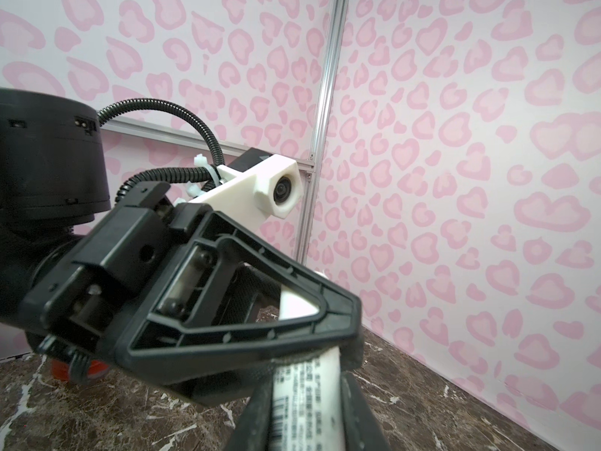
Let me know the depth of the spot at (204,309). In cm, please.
10.1 cm
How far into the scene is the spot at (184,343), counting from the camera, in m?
0.087 m
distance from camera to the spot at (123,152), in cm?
53.1 cm
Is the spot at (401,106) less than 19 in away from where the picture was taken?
nope
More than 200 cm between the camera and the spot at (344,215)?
nope
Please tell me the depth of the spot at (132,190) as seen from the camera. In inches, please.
4.5 in
